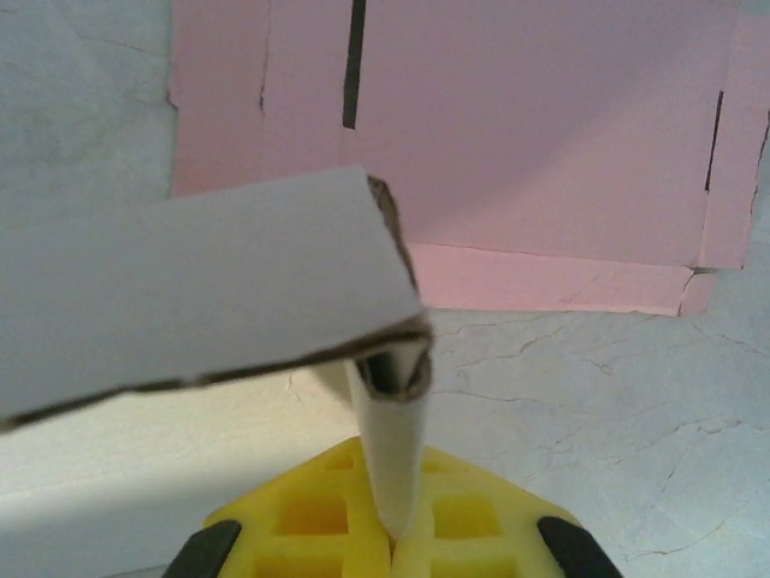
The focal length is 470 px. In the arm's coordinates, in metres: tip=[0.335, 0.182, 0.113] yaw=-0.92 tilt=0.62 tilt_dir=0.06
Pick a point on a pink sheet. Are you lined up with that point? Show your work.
Pink sheet: at (517, 134)
Going straight down, the gripper lands at: (294, 392)
Gap right in the picture ≈ 0.105 m
Gap up in the picture ≈ 0.113 m
Picture right, in the arm's axes = (cos(yaw), sin(yaw)) = (cos(-0.92), sin(-0.92)) = (0.606, -0.796)
Picture up, in the arm's axes = (-sin(yaw), cos(yaw)) = (0.796, 0.606)
Move = gap right × picture right + gap up × picture up = 0.105 × (0.606, -0.796) + 0.113 × (0.796, 0.606) = (0.154, -0.015) m
Target = tip + move = (0.335, 0.182) + (0.154, -0.015) = (0.489, 0.167) m
Length of the move = √(0.154² + (-0.015)²) = 0.155 m
Lined up (within 0.02 m)? 0.155 ≥ 0.02, so no
